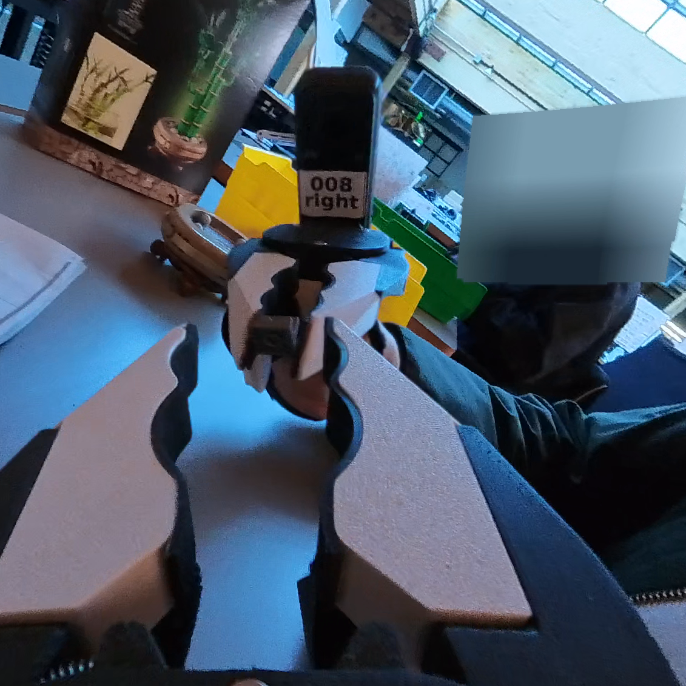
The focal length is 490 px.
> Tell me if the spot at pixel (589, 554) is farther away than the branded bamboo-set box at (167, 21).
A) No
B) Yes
A
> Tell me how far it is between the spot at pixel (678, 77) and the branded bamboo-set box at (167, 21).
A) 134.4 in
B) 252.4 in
B
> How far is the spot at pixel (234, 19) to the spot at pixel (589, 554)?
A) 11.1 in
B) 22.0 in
B
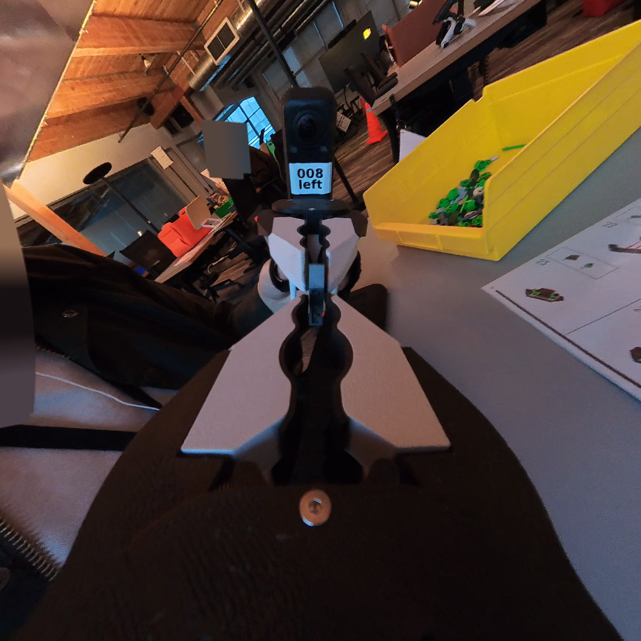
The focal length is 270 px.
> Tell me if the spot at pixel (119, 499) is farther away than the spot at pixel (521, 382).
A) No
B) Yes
A
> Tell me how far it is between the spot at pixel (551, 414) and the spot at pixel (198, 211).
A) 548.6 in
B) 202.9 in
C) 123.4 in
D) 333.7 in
C
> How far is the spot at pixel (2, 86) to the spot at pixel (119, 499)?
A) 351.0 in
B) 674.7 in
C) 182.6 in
C
